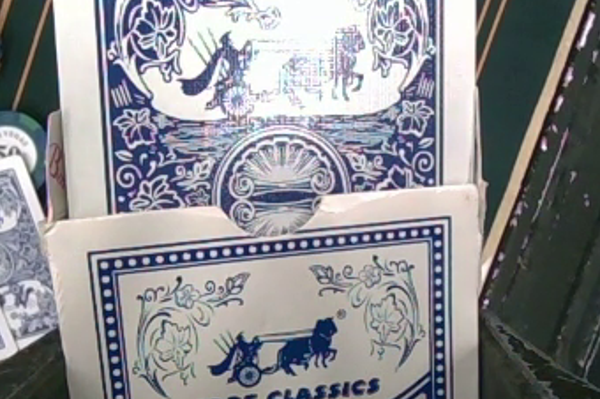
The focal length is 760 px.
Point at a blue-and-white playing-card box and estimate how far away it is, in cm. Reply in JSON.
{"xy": [272, 352], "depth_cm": 11.4}
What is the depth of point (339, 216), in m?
0.11
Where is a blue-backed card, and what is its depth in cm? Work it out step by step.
Pixel: (267, 22)
Opposite edges: (59, 64), (473, 68)
Apparent span = √((473 − 59)² + (68 − 64)²) = 414 px
Actual span ≈ 6.1 cm
Distance = focal length × actual span ÷ apparent span = 760 × 6.1 ÷ 414 = 11.2 cm
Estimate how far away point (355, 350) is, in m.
0.12
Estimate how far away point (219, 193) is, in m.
0.11
